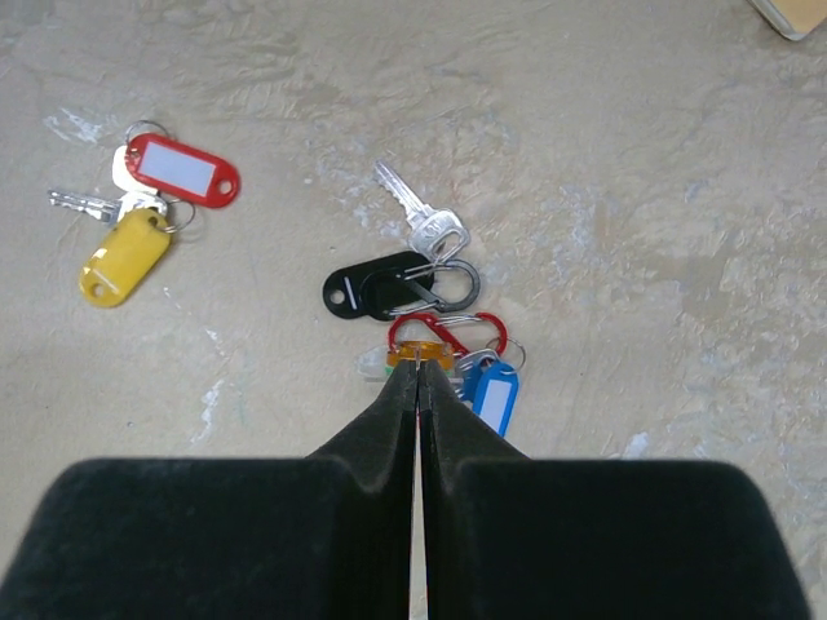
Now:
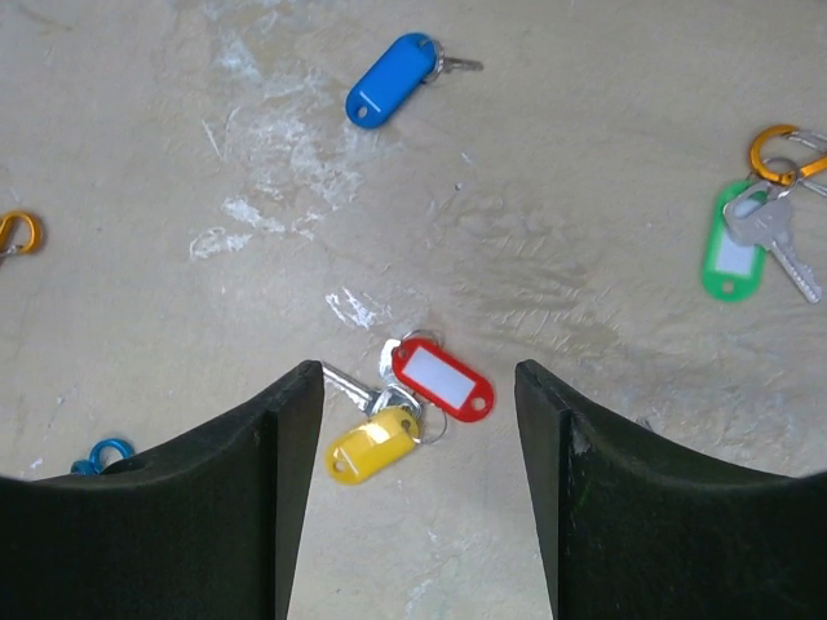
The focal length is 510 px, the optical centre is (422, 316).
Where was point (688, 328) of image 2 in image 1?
[398, 69]
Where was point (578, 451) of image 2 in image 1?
on the gripper
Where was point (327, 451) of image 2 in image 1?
[82, 279]
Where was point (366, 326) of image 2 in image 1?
[94, 140]
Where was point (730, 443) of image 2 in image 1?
[461, 163]
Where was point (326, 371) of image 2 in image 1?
[60, 196]
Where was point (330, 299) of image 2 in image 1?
[48, 122]
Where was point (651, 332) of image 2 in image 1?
[368, 80]
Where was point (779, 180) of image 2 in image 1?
out of view
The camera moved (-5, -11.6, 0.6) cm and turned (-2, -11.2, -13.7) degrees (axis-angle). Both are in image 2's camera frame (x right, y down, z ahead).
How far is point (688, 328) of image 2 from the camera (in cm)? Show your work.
Match in image 1: (398, 69)
Lens distortion: small
Corrected for the turn = (398, 69) rotated by (2, 11.2, 13.7) degrees = (562, 55)
Shift in y = 55 - 328 = -273 px
Pixels from centre = 55 - 316 = -261 px
Depth = (focal length * move down - pixels from centre * move ahead) / shift = (510 * (-11.6) - (-261) * 0.6) / (-273) = (-5916 - (-156.6)) / (-273) = -5759.4 / (-273) = 21.1 cm
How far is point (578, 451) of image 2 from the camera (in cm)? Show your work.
Match in image 1: it moves with the camera, so can't triangulate
Depth by eye ≈ 9.0 cm
